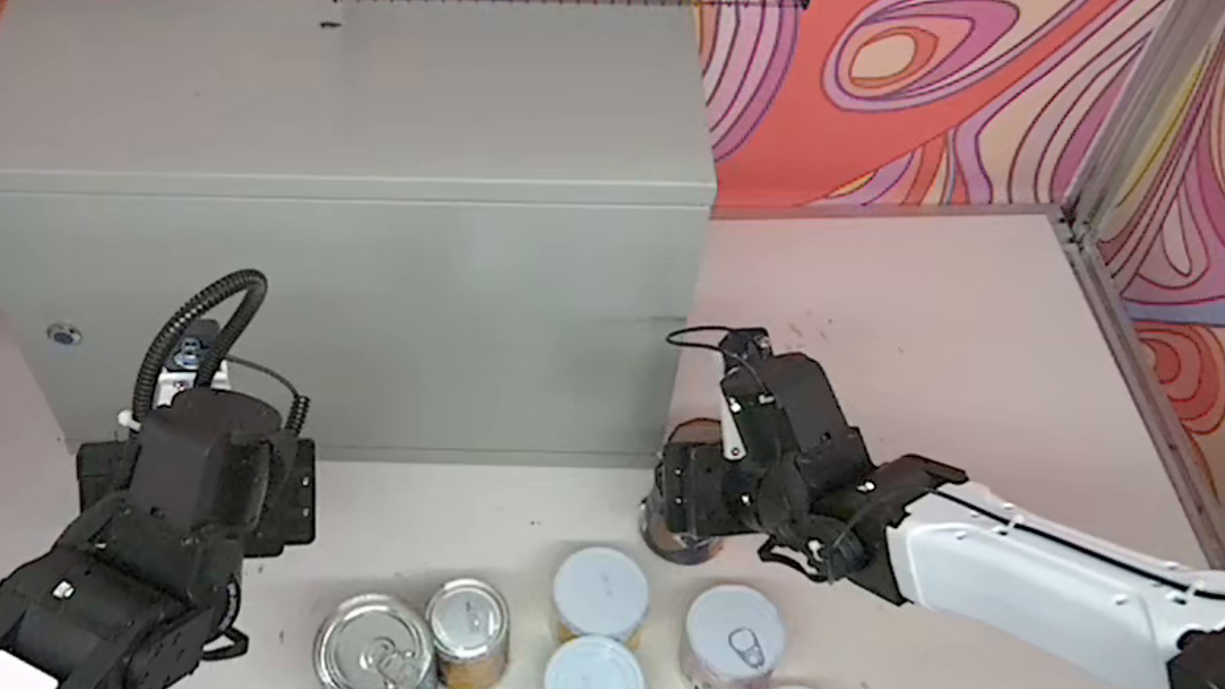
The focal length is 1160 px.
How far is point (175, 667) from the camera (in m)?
0.545
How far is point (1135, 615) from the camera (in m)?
0.511
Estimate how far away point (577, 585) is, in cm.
90.1
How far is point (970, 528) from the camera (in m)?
0.608
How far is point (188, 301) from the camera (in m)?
0.549
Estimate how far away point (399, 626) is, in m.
0.825
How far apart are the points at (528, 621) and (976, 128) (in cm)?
72.2
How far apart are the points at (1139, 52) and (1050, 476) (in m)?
0.445
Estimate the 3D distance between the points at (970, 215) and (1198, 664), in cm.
89.8
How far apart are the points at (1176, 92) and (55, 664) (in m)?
1.143
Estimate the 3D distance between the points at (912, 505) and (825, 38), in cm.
63.0
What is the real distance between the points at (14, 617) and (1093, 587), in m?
0.493
